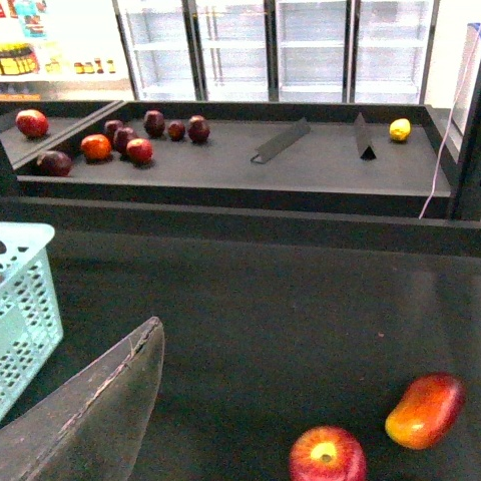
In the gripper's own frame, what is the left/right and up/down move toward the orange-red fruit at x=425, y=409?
Right: 14.2 centimetres, down: 32.4 centimetres.
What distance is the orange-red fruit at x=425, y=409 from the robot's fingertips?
42.0 centimetres.
